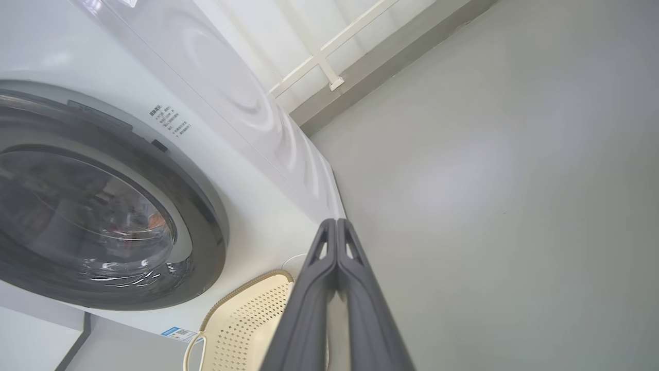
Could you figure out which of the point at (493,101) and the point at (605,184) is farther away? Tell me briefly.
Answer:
The point at (493,101), I'd say.
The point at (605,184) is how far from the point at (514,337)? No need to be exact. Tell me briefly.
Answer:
Around 307 mm, point to point.
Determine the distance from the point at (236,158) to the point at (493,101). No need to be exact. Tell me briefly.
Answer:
689 mm
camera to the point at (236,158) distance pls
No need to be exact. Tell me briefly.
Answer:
Somewhere near 393 mm.
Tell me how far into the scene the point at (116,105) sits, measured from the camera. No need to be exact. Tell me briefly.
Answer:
Close to 322 mm.
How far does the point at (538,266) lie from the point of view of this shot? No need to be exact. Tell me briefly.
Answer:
Somewhere near 402 mm.
